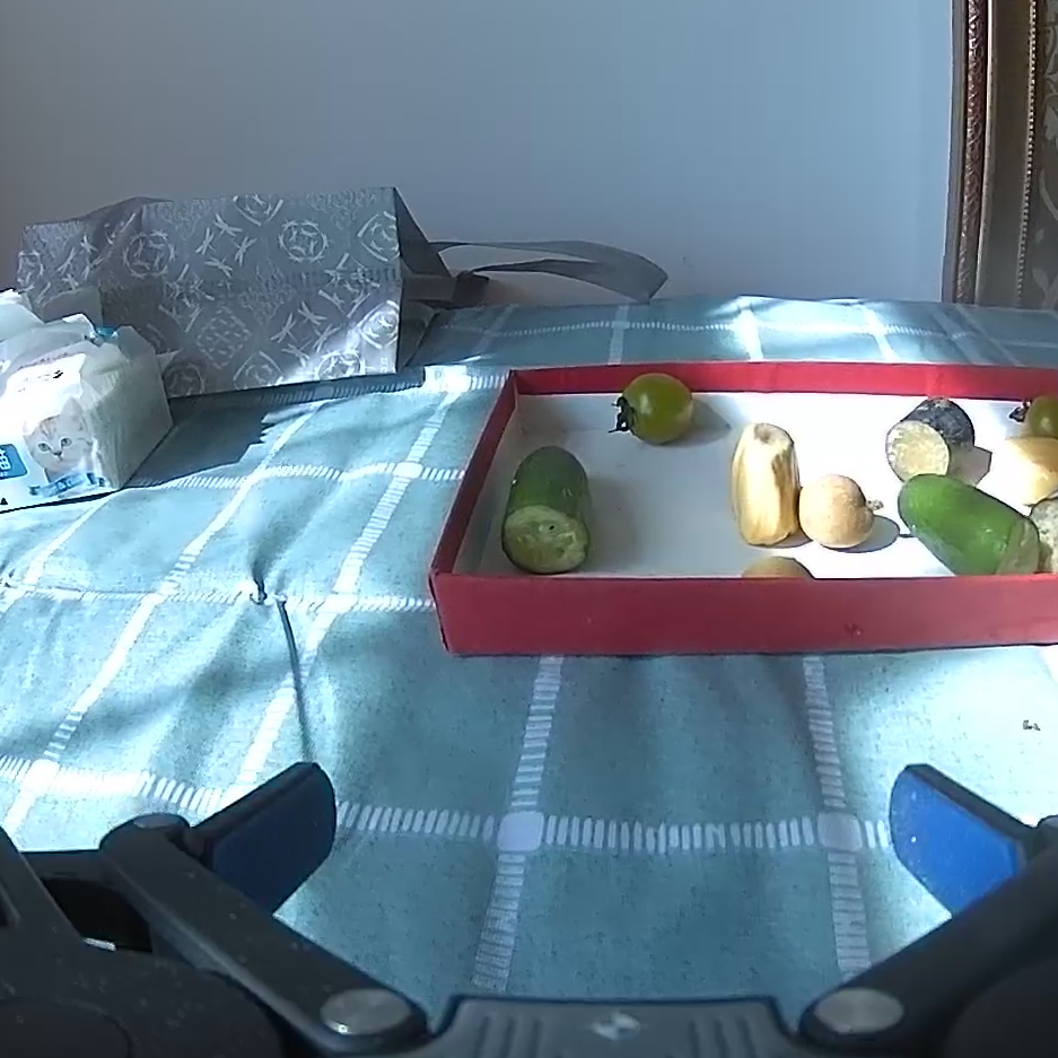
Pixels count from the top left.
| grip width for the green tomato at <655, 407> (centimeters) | 3.7 |
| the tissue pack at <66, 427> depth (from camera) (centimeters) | 37.9 |
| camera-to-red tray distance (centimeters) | 26.6 |
